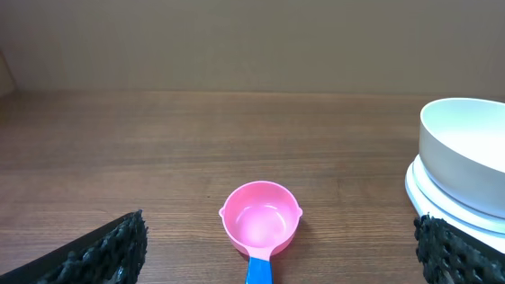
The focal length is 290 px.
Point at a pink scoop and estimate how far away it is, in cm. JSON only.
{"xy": [261, 211], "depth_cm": 31.7}
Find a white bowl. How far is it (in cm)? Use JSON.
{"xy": [499, 149], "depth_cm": 36.8}
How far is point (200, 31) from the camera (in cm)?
56.1
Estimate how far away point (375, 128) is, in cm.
50.0
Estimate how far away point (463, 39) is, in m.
0.584
